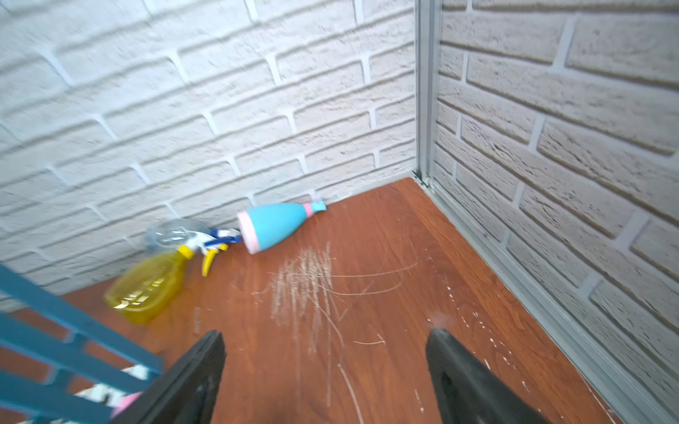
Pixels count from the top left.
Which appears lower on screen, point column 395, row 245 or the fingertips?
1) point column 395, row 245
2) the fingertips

2

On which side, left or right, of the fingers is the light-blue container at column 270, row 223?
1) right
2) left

2

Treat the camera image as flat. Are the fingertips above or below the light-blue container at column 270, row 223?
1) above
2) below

2

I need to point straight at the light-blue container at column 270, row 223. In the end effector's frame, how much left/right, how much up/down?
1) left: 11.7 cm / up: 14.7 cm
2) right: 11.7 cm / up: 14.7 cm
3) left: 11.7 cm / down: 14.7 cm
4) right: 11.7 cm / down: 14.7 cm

3

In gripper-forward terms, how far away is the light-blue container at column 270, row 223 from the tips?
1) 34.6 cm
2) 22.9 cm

1

